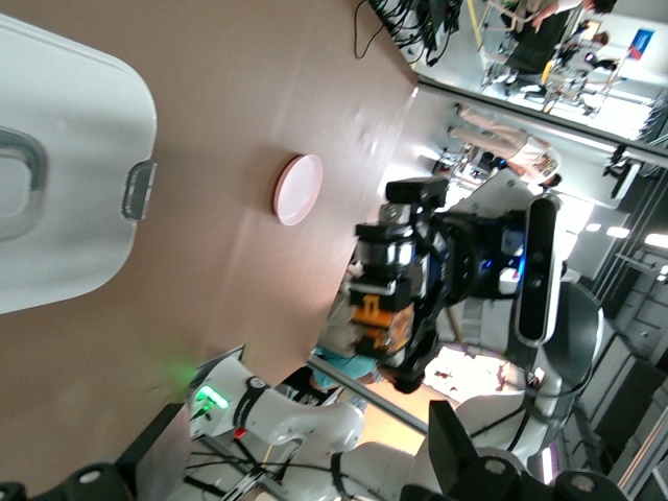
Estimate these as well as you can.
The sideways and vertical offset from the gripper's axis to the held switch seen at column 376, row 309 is 3.7 cm right and 1.5 cm up.
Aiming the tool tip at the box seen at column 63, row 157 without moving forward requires 22.9 cm left and 13.1 cm up.
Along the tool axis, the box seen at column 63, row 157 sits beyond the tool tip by 19.6 cm.
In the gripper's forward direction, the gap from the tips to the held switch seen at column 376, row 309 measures 11.6 cm.
